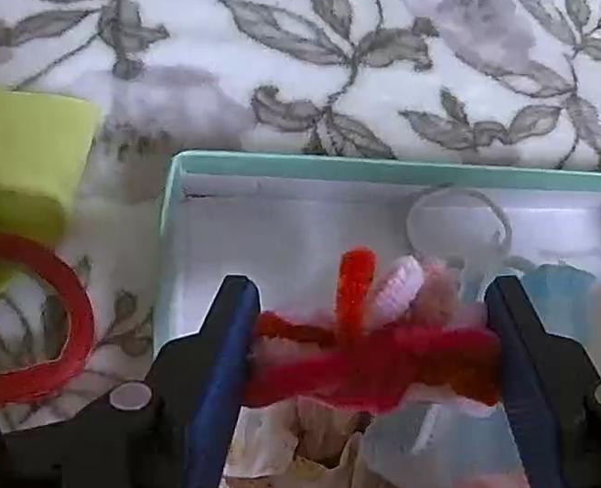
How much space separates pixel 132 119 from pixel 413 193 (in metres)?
0.11

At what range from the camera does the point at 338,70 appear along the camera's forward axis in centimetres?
22.5

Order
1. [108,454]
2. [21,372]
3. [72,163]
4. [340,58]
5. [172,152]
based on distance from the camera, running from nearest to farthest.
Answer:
[108,454]
[21,372]
[72,163]
[172,152]
[340,58]

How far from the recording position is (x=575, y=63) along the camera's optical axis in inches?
10.05

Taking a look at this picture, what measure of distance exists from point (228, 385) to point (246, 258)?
0.10 m

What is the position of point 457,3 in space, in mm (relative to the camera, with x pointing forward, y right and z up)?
(249, 76, 117)

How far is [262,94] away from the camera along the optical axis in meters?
0.22

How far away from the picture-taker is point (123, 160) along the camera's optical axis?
0.645 feet

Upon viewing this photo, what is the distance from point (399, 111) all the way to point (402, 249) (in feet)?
0.20

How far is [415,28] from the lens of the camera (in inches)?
9.48

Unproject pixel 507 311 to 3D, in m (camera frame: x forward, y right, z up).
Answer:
(0.104, 0.040, -0.014)

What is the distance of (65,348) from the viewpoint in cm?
16.1

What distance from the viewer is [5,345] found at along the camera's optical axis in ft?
0.56

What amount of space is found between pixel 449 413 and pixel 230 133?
128 millimetres

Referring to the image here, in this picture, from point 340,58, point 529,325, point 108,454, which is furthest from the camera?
point 340,58

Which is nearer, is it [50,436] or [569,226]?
[50,436]

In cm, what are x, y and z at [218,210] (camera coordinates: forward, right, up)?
(19.4, -2.9, 1.1)

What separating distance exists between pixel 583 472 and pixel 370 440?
82 mm

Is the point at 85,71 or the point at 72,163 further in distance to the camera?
the point at 85,71

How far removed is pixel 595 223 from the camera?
223mm

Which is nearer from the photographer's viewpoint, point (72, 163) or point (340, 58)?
point (72, 163)

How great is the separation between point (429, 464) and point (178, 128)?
0.477 feet

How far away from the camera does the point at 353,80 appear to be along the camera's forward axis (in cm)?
22.5
